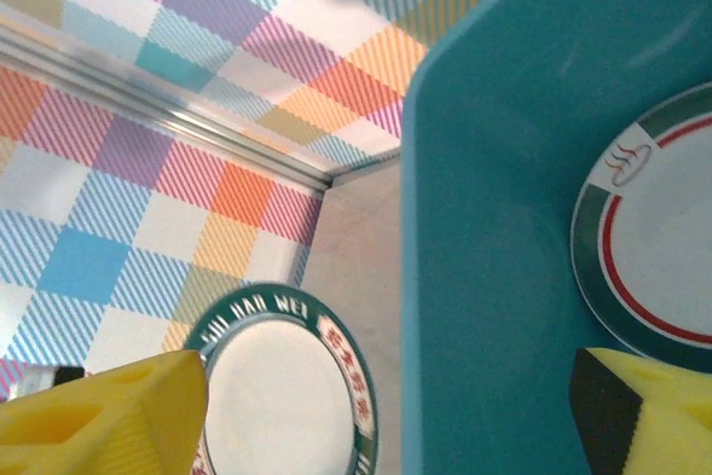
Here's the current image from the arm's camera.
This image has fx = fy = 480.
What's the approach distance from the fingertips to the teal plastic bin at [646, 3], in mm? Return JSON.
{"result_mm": 222}

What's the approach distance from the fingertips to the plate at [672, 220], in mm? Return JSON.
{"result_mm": 198}

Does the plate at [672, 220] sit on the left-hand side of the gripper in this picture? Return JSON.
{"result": false}

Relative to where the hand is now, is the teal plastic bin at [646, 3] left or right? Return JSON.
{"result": "right"}

